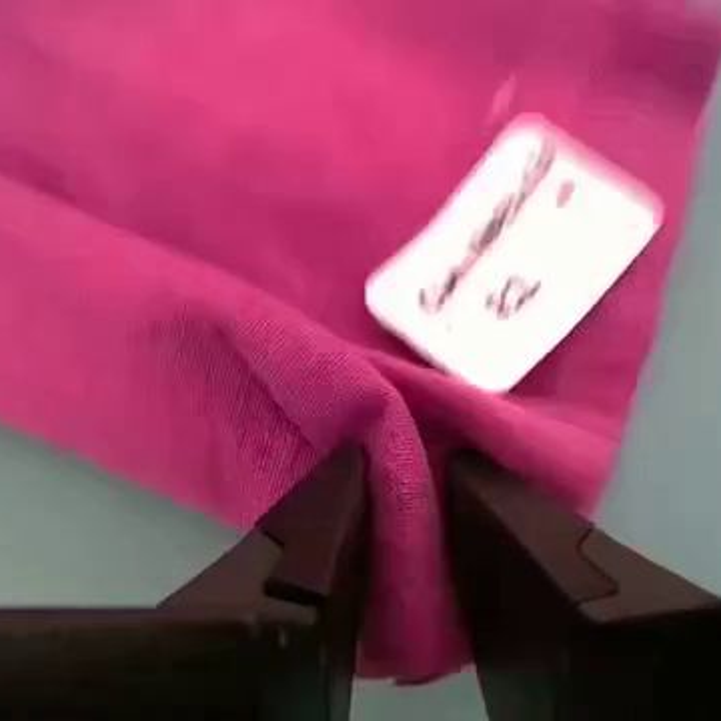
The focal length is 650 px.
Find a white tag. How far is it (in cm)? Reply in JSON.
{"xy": [513, 255], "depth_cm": 14.9}
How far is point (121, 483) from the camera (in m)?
0.159
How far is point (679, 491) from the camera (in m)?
0.145
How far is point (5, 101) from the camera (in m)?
0.178
